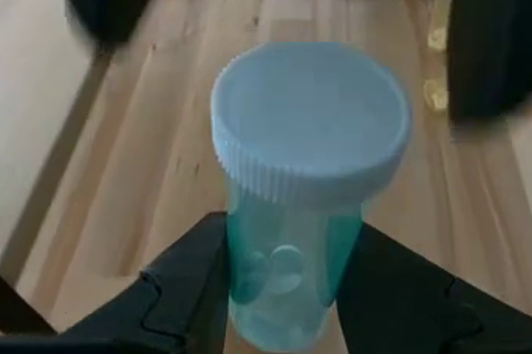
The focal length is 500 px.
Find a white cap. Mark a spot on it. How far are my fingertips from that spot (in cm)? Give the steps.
Where the fingertips would meet: pixel (289, 238), depth ~ 11.0 cm
White cap: pixel (311, 116), depth ~ 6.8 cm
Ahead = object depth - fingertip depth = 6.8 - 11.0 = -4.2 cm
Right of the fingertips ~ -0.1 cm
Down from the fingertips ~ -2.4 cm
Distance = sqrt(ahead**2 + right**2 + down**2) = sqrt((-4.2)**2 + (-0.1)**2 + (-2.4)**2) = 4.8 cm
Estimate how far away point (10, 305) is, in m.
0.129
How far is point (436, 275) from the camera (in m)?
0.076
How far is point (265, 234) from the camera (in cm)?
7.9
